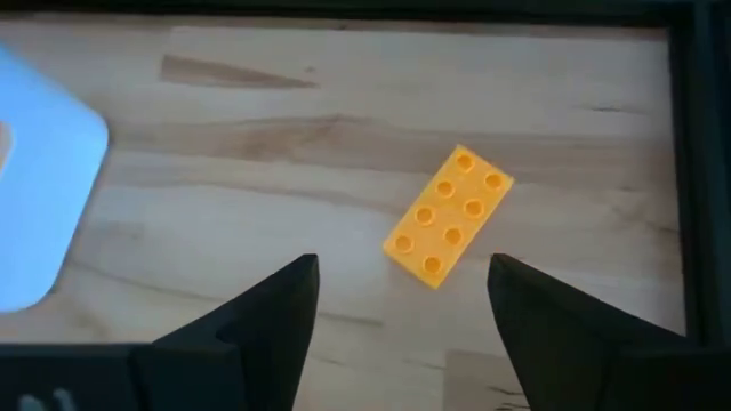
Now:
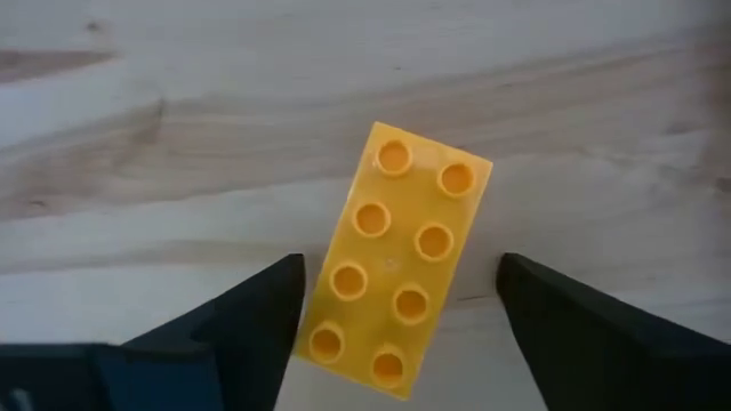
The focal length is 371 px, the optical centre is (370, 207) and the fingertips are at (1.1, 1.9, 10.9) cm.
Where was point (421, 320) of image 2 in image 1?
[456, 245]
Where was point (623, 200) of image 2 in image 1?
[589, 220]
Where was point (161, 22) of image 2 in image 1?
[347, 74]
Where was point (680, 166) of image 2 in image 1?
[625, 209]
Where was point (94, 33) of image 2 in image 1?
[307, 72]
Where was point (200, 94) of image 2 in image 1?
[360, 114]
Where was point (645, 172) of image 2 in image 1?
[605, 209]
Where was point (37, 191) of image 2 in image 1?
[253, 146]
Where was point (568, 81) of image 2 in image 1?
[567, 150]
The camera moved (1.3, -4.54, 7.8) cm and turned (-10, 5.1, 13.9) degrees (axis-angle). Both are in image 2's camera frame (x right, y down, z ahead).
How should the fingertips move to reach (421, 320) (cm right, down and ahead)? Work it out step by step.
Match in image 1: (456, 245)
Lens distortion: small
With the camera's turn undone = (456, 245) rotated by (10, -5.1, -13.9) degrees = (421, 163)
Parallax in y = 163 - 320 = -157 px
Pixels from centre = 163 - 207 = -44 px
Depth = (focal length × move down - pixels from centre × move ahead) / parallax = (371 × (-4.54) - (-44) × 7.8) / (-157) = (-1684.34 - (-343.2)) / (-157) = -1341.14 / (-157) = 8.5 cm
Right of the camera = (x - centre x) × depth / focal length = (421 - 370) × 8.5 / 371 = 1.2 cm
Down from the camera = (y - centre y) × depth / focal length = (320 - 207) × 8.5 / 371 = 2.6 cm
From the fingertips = (right, down, depth) - fingertips = (1.2, 2.6, 8.5) - (1.1, 1.9, 10.9) = (0.1, 0.7, -2.4) cm
Would the fingertips close on that exact spot? yes
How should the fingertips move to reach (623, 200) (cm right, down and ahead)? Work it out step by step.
Match in image 1: (589, 220)
Lens distortion: small
With the camera's turn undone = (589, 220) rotated by (10, -5.1, -13.9) degrees = (540, 108)
Parallax in y = 108 - 200 = -92 px
Pixels from centre = 108 - 207 = -99 px
Depth = (focal length × move down - pixels from centre × move ahead) / parallax = (371 × (-4.54) - (-99) × 7.8) / (-92) = (-1684.34 - (-772.2)) / (-92) = -912.14 / (-92) = 9.9 cm
Right of the camera = (x - centre x) × depth / focal length = (623 - 370) × 9.9 / 371 = 6.8 cm
Down from the camera = (y - centre y) × depth / focal length = (200 - 207) × 9.9 / 371 = -0.2 cm
From the fingertips = (right, down, depth) - fingertips = (6.8, -0.2, 9.9) - (1.1, 1.9, 10.9) = (5.7, -2.1, -1.0) cm
Would the fingertips close on that exact spot? no
